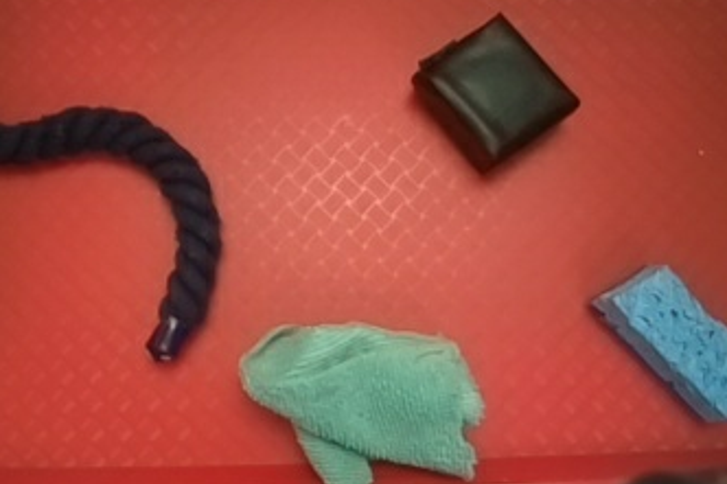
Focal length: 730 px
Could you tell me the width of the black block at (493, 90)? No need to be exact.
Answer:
4 cm
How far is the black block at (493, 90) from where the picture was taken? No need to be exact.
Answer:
27 cm
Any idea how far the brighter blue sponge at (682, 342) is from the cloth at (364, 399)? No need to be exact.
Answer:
12 cm
